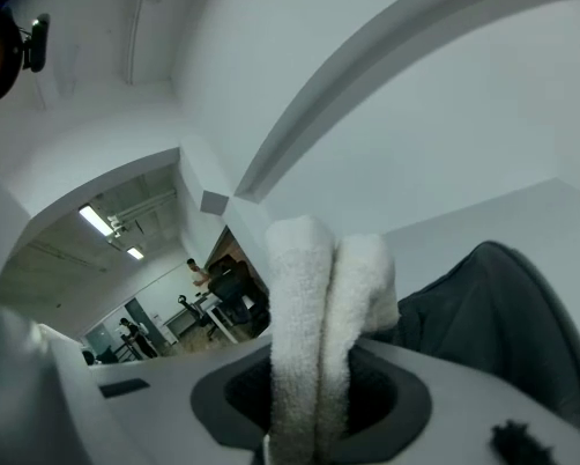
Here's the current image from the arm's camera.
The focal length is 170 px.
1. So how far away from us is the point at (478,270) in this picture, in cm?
10.9cm.
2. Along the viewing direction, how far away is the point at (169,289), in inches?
182.1in.
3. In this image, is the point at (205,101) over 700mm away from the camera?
Yes.
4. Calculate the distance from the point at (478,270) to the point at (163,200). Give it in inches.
158.5in.
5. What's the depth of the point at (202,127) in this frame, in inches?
52.6in.
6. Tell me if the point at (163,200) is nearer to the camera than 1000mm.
No.
